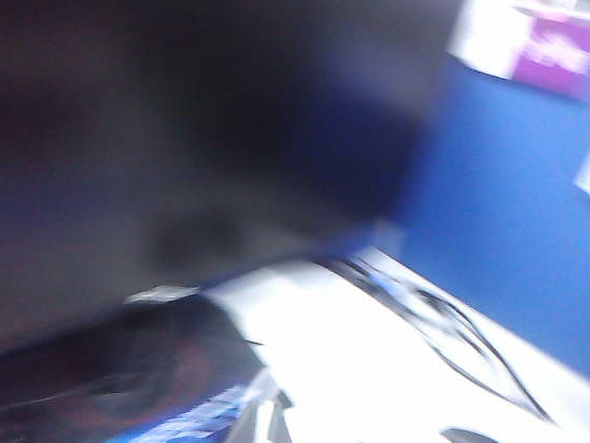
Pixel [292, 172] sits 41.3cm from the camera.
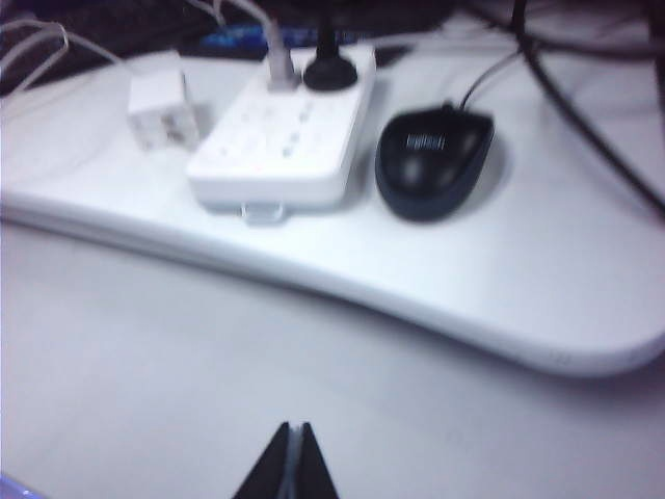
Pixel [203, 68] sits 45.8cm from the camera.
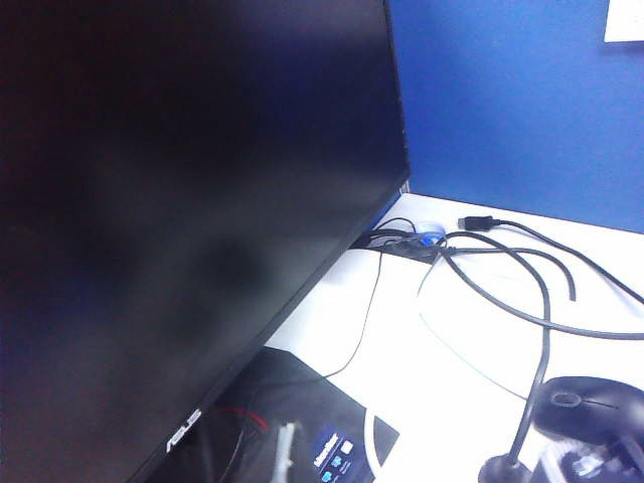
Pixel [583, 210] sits 61.2cm from the camera.
